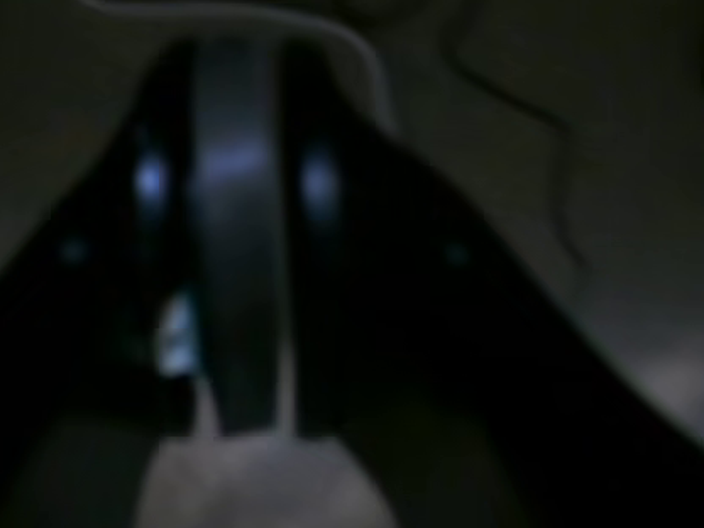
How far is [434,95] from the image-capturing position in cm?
36.5

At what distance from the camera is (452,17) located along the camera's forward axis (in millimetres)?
354

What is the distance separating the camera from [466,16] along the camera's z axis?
355 millimetres

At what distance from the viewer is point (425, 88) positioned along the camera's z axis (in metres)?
0.363

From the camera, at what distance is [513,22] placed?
0.363 m

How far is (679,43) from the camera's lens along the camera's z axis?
1.283 feet
